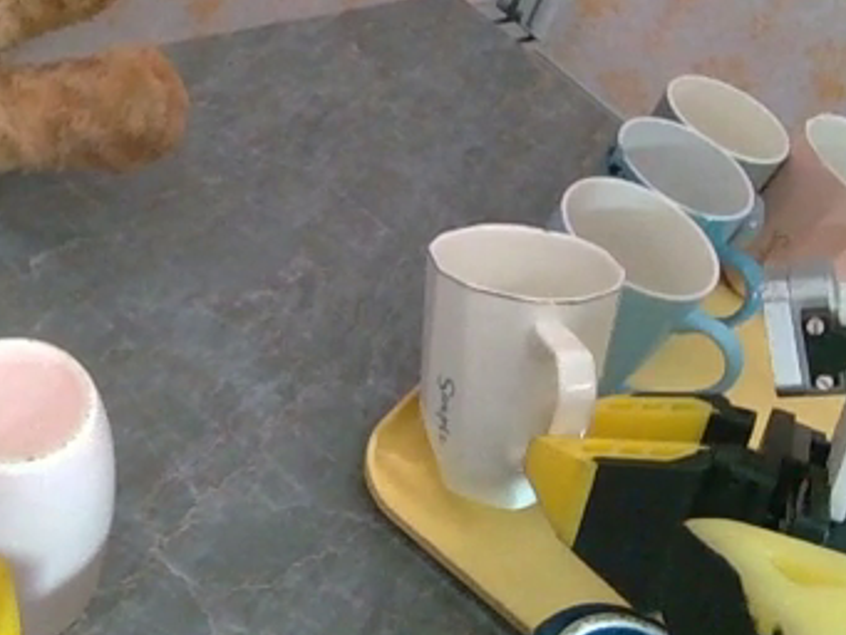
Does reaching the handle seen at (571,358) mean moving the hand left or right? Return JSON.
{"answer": "right"}
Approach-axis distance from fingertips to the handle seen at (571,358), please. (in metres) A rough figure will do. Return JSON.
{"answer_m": 0.24}
